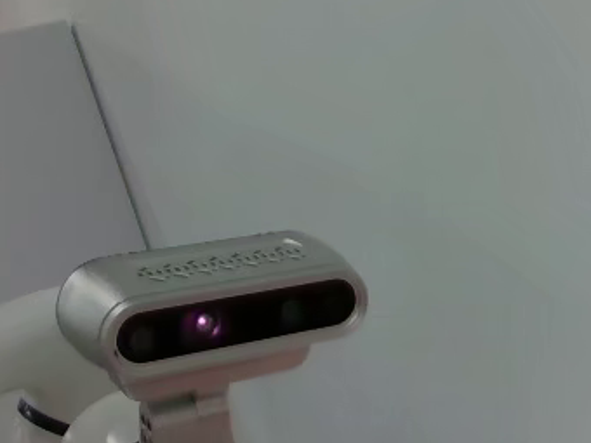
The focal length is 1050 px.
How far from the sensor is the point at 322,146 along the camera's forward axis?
3.111 ft

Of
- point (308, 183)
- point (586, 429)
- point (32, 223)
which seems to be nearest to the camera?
point (586, 429)

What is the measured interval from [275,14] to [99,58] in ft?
1.646

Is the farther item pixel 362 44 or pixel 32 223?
pixel 32 223

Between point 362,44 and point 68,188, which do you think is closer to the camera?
point 362,44

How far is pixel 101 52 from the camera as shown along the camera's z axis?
140.6 centimetres

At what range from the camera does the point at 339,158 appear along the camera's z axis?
0.925 metres

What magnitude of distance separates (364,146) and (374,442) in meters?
0.285

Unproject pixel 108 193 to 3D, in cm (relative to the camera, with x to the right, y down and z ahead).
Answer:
(-24.3, -3.5, 140.8)

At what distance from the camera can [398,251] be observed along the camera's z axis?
2.861 feet

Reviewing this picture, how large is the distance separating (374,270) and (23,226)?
62.5 centimetres

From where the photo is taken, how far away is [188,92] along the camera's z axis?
3.901ft

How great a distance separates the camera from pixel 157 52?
1.243 metres

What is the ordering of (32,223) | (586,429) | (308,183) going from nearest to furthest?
(586,429)
(308,183)
(32,223)

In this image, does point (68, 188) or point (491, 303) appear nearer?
point (491, 303)

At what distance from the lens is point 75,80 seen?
1453 mm

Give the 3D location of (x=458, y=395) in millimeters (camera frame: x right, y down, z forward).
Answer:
(131, 140, 837)

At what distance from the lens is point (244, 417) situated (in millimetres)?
1243

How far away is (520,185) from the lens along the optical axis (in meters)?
0.718

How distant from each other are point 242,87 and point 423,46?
0.317 meters

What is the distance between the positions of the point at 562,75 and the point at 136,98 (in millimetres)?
761

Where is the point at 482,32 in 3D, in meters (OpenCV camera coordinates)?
(0.128, -0.130, 0.723)

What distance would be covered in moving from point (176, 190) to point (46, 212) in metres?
0.210
